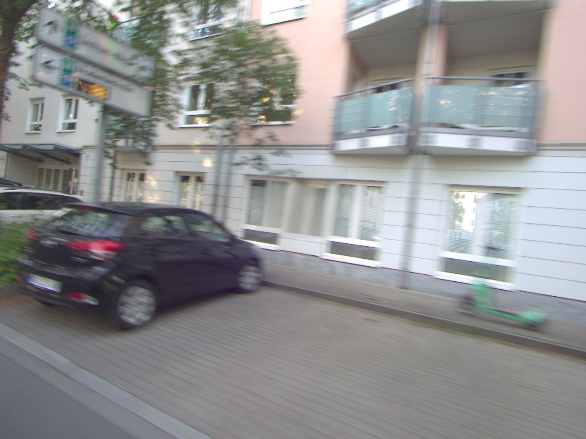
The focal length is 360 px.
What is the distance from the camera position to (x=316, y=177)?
9.54 meters

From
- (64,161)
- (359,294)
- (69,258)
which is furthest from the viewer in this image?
(64,161)

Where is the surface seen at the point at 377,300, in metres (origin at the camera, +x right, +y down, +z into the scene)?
(1.53, 1.43, 6.60)

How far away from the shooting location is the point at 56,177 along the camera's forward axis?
2016 cm

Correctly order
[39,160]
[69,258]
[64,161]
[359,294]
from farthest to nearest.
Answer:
[39,160] → [64,161] → [359,294] → [69,258]

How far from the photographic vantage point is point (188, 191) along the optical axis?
12.2 m

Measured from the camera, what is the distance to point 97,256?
3.96 m

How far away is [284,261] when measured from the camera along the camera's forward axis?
32.3 ft

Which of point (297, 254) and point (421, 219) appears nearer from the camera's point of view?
point (421, 219)

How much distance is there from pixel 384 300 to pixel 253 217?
5167 millimetres

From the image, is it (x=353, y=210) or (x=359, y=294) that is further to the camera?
(x=353, y=210)

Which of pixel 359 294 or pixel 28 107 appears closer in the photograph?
pixel 359 294

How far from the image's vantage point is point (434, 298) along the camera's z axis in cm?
746

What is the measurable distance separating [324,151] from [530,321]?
5.82 metres

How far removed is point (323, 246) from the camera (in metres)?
9.35

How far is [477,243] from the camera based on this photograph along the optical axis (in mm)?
7756

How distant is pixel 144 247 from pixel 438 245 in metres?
6.20

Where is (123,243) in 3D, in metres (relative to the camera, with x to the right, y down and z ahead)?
(-1.93, 0.26, 4.10)

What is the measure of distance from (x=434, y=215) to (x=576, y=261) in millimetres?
2622

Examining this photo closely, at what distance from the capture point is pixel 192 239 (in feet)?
17.1

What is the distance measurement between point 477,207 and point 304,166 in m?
4.27

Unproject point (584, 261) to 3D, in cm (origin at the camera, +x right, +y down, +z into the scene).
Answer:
(537, 75, 674)

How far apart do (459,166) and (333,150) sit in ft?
9.57
